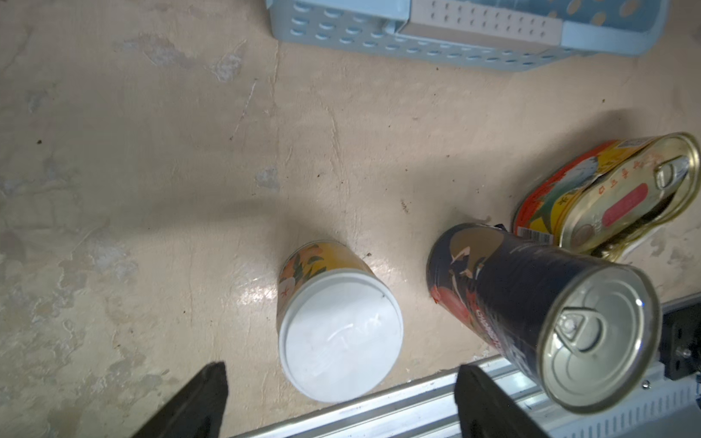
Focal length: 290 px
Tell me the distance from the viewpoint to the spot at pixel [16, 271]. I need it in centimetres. 16.8 cm
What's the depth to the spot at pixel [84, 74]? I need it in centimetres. 16.2 cm
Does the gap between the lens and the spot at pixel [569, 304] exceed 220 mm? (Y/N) N
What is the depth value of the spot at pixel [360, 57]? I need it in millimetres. 198 mm
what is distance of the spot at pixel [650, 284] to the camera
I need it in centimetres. 14.5 cm
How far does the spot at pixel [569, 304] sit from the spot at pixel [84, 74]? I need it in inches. 11.0 in
